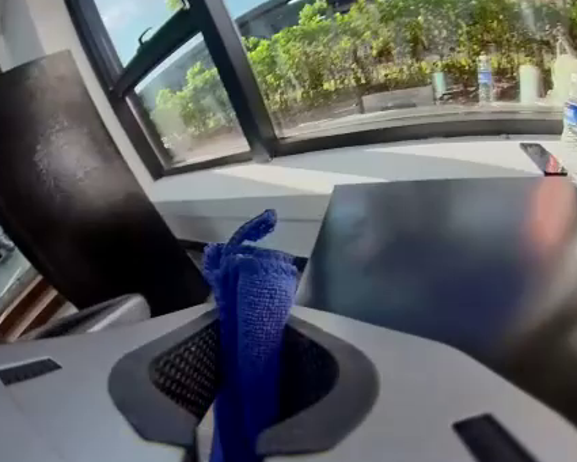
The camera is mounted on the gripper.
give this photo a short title gripper by a sunny window
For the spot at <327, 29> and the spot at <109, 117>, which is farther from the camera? spot at <109, 117>
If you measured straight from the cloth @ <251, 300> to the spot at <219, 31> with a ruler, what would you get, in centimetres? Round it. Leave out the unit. 83
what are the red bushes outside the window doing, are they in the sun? the bushes outside are green, not red, and they are in the sun.
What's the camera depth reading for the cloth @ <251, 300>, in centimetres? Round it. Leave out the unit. 8
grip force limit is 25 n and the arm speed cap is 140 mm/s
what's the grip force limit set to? the grip force limit is 25 n.
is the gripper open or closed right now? it's partly open, with its jaws apart around what's between them.
